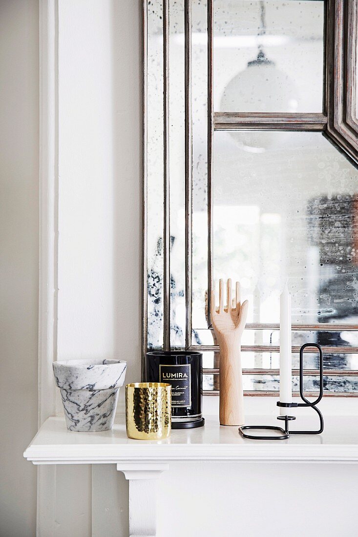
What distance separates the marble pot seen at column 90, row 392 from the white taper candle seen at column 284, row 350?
0.32 m
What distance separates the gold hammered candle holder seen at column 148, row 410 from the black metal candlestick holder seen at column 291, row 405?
0.23 m
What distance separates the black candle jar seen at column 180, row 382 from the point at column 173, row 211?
0.31 m
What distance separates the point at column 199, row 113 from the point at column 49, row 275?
0.39 m
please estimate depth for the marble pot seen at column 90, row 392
1.24 m
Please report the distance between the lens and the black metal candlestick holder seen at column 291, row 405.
1.24 m
